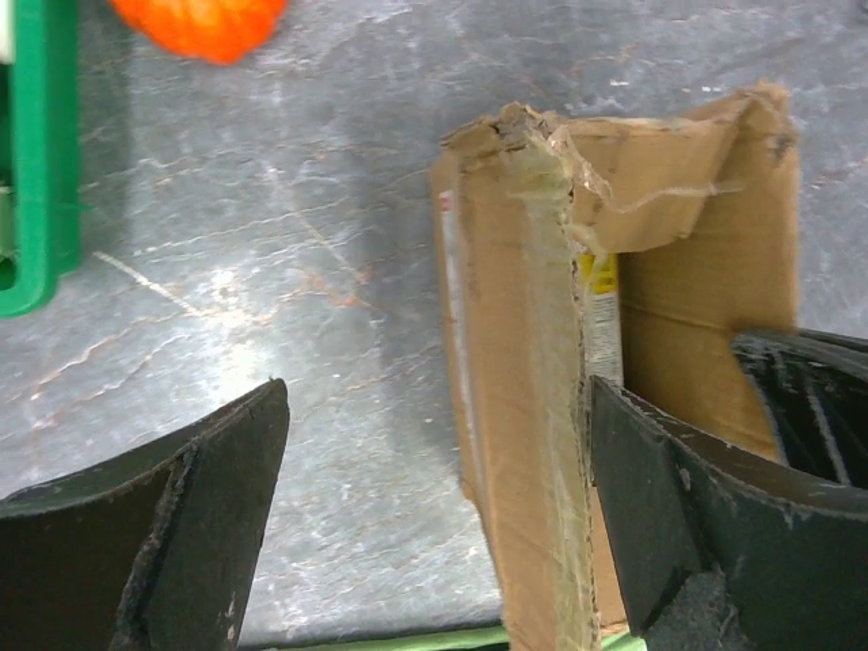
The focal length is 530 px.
the cardboard at pixel column 688, row 195 L/R of the fingertips = Right.
forward end effector travel left to the cardboard at pixel column 688, row 195 = 10 centimeters.
